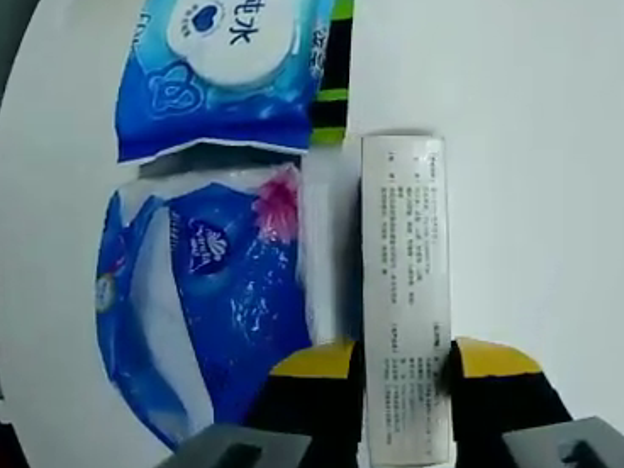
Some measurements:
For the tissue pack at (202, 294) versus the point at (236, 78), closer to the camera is the tissue pack at (202, 294).
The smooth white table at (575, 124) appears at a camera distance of 154 mm.
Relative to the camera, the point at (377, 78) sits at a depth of 173 mm.
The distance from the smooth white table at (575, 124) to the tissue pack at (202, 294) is 206 mm.
